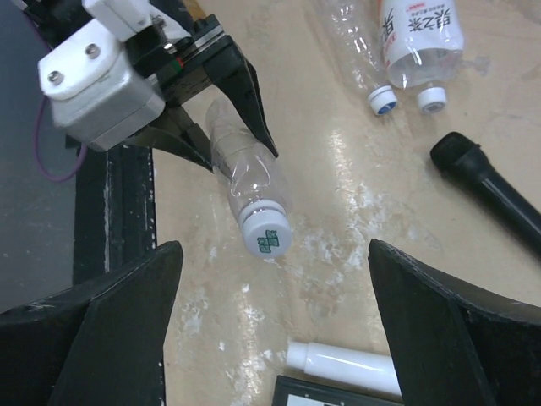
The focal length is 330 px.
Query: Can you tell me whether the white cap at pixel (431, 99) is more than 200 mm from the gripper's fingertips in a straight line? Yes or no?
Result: Yes
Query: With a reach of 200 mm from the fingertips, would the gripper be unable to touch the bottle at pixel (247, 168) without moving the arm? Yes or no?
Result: No
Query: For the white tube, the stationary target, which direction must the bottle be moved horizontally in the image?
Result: Right
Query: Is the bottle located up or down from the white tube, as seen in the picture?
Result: Up
